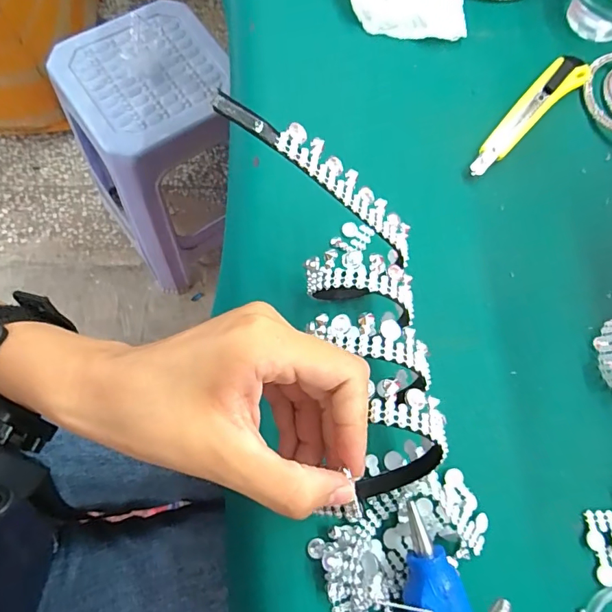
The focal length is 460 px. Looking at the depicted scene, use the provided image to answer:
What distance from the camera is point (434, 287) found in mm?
276

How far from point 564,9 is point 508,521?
0.380 m

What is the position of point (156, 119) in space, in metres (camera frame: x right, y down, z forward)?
(-0.229, -0.285, 0.695)

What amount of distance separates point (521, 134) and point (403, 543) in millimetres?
276

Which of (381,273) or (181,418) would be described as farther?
(381,273)

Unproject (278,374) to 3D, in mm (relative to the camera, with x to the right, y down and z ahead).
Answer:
(-10, 25, 167)

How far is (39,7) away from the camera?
0.955 meters

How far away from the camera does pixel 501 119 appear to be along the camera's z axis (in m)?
0.318

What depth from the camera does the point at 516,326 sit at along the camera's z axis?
28.1 centimetres

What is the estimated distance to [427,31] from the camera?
0.339 m

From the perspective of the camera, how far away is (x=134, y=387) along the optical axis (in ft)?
0.564

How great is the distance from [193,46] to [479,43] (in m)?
0.559

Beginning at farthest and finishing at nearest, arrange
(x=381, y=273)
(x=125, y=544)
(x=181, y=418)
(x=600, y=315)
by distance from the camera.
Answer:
1. (x=125, y=544)
2. (x=600, y=315)
3. (x=381, y=273)
4. (x=181, y=418)

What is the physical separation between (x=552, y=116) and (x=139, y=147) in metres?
0.553

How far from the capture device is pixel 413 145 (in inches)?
12.41

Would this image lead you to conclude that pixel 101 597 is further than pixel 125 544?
No

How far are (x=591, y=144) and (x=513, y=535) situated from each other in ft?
0.881

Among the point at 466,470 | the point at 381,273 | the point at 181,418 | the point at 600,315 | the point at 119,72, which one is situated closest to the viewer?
the point at 181,418

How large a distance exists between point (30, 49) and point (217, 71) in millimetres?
513

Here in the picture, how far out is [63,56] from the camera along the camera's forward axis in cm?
73.2

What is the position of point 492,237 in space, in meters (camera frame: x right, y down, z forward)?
(0.121, -0.044, 0.297)

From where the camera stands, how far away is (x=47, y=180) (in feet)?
3.661

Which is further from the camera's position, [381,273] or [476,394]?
[476,394]
